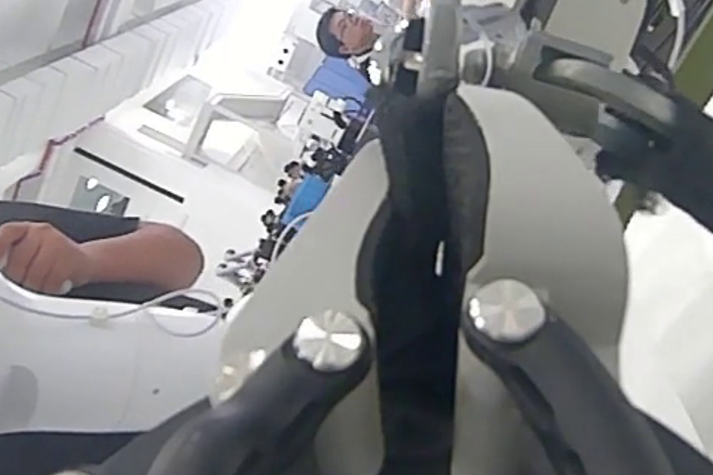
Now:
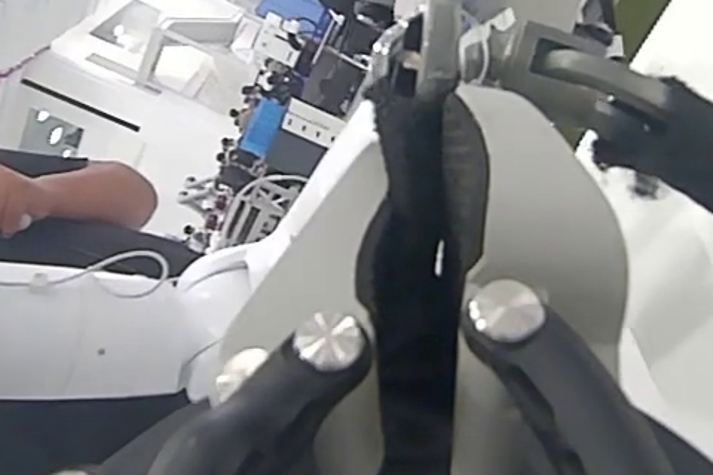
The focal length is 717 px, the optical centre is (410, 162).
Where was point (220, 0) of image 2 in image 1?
[269, 78]
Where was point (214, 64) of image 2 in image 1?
[260, 140]
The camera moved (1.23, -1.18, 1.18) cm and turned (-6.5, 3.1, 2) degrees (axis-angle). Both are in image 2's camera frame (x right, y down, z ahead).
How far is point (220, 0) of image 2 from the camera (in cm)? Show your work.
In image 1: (269, 78)
Lens distortion: small
With the camera's turn undone = (269, 78) rotated by (6.5, -3.1, -2) degrees = (221, -2)
Parallax in y = -2 - 0 = -2 px, too small to triangulate
Depth by eye ≈ 628.2 cm
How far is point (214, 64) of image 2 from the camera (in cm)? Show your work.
In image 1: (260, 140)
Lens distortion: small
With the camera's turn undone = (260, 140) rotated by (6.5, -3.1, -2) degrees = (215, 63)
Parallax in x = 215 - 214 = 1 px, too small to triangulate
Depth by eye ≈ 590.3 cm
